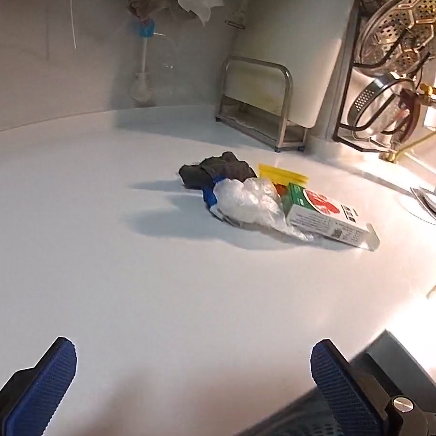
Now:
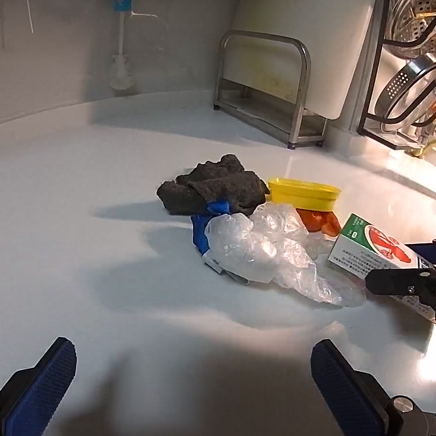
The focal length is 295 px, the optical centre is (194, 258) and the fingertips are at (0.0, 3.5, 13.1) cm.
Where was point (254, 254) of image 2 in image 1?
[244, 200]
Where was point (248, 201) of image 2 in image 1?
[242, 178]
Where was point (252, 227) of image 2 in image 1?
[243, 186]
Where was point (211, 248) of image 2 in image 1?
[217, 199]
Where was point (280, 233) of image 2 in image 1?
[261, 192]
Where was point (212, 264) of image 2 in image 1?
[217, 213]
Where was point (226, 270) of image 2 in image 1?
[226, 216]
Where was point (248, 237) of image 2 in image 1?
[240, 191]
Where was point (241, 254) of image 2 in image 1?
[236, 200]
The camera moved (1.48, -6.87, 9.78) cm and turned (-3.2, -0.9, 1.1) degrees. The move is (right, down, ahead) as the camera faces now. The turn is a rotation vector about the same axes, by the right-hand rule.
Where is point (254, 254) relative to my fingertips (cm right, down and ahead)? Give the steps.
Match in image 1: (244, 200)
Lens distortion: small
Corrected for the turn = (244, 200) rotated by (3.2, 0.9, -1.1) degrees = (248, 181)
Disparity in y = 181 - 254 = -73 px
Pixels from centre = 181 - 258 = -77 px
Depth = (focal length * move down - pixels from centre * move ahead) / disparity = (295 * (-6.87) - (-77) * 9.78) / (-73) = (-2026.65 - (-753.06)) / (-73) = -1273.59 / (-73) = 17.4 cm
Right of the camera = (x - centre x) * depth / focal length = (254 - 194) * 17.4 / 295 = 3.5 cm
Down from the camera = (y - centre y) * depth / focal length = (254 - 258) * 17.4 / 295 = -0.2 cm
Offset = (right, down, depth) - fingertips = (3.5, -0.2, 17.4) - (0.0, 3.5, 13.1) = (3.5, -3.7, 4.3) cm
Is that point where the fingertips would close? no
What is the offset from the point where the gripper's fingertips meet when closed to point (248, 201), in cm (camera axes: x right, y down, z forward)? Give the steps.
Match in image 1: (242, 178)
Lens distortion: too large to triangulate
Depth ~ 24.5 cm
Right of the camera ~ 4.7 cm
Down from the camera ~ -4.8 cm
Offset = (right, down, depth) - fingertips = (4.7, -4.8, 24.5) - (0.0, 3.5, 13.1) = (4.7, -8.3, 11.4) cm
Is that point where the fingertips would close? no
